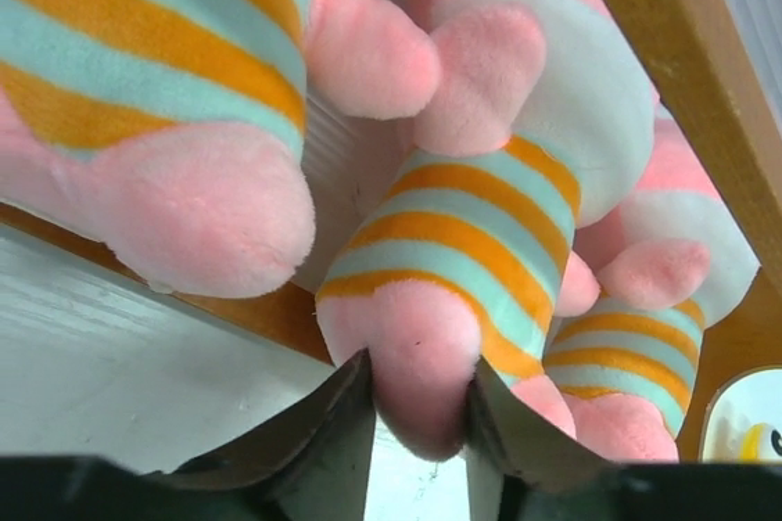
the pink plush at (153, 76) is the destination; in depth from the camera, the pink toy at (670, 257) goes closer
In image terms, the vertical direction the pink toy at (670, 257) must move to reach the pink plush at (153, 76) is up.
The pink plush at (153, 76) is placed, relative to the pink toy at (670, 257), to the left in this shot.
